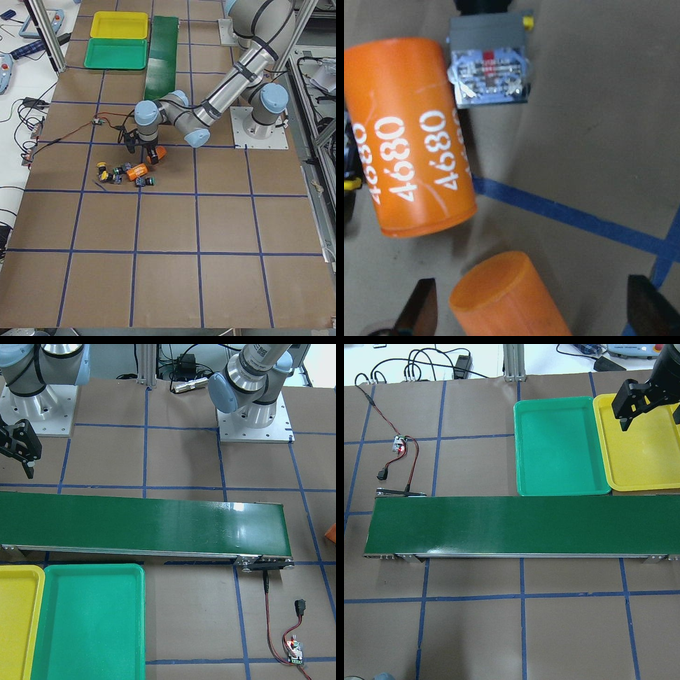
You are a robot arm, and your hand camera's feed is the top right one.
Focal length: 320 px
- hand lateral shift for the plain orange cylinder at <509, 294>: 10 millimetres left.
